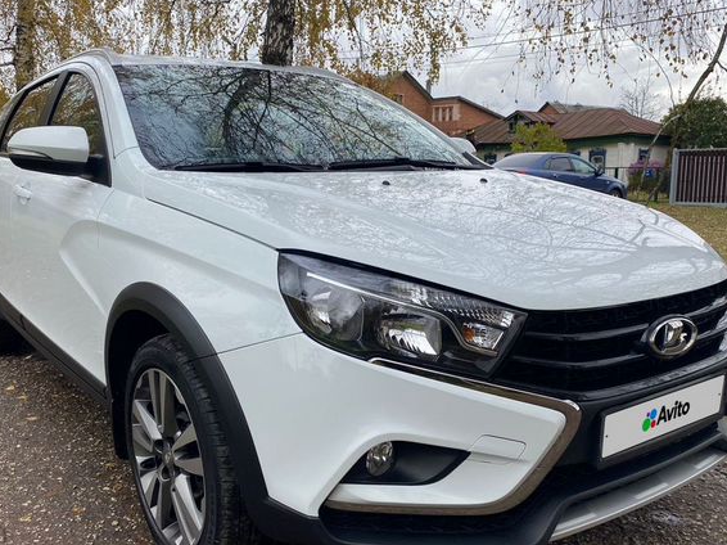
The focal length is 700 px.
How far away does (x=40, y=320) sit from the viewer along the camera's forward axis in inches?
127

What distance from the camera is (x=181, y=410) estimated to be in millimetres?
2179

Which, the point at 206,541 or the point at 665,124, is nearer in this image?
the point at 206,541

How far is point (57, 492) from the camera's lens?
2.76m

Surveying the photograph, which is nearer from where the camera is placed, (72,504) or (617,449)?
(617,449)

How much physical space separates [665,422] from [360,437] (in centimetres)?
94

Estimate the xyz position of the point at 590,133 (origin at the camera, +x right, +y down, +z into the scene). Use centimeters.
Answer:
(1352, -831, 4277)

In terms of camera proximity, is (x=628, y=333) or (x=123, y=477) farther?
(x=123, y=477)

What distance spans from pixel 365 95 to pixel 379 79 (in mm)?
6725

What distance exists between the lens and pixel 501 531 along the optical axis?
1783mm

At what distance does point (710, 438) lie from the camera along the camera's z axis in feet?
7.37

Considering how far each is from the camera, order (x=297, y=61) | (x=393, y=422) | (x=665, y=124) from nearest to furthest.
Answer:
(x=393, y=422)
(x=665, y=124)
(x=297, y=61)

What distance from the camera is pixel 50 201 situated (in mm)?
3028

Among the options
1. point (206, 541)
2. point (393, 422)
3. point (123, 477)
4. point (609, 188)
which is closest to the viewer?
point (393, 422)

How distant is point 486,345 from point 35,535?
1.82m

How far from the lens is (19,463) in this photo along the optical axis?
300cm

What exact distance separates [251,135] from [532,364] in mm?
1587

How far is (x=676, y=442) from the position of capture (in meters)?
2.18

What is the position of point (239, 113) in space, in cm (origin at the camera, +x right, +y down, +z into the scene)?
(-52, -67, 294)

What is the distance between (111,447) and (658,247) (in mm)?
2479

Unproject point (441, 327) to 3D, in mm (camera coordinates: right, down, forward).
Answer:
(190, 135, 1723)

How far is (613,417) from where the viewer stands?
1839 mm

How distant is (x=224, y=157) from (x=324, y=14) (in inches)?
293
